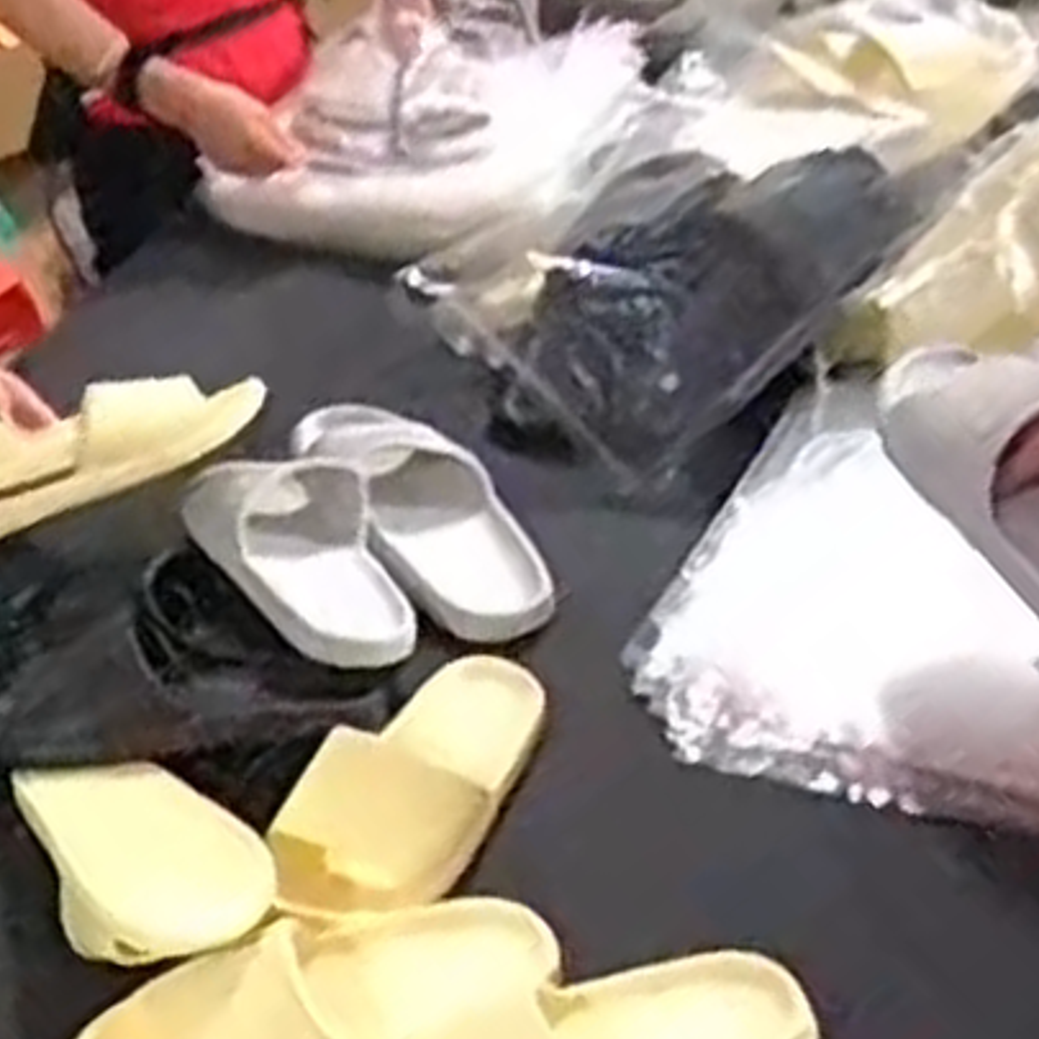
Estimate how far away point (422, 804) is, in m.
1.06
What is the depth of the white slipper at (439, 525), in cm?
131.5
